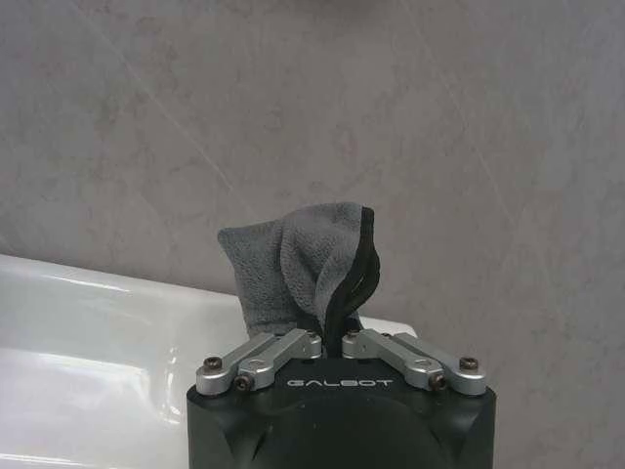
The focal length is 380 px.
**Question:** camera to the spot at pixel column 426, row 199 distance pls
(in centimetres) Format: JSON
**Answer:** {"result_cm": 35.2}

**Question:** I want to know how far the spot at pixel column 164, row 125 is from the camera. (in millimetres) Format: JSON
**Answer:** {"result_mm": 299}

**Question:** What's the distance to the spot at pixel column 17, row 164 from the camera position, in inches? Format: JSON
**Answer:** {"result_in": 11.6}

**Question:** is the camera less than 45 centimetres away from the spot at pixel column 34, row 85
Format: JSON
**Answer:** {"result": true}

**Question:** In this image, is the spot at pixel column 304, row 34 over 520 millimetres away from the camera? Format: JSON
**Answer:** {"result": false}

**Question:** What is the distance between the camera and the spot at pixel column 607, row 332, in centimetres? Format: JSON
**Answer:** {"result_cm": 43.1}

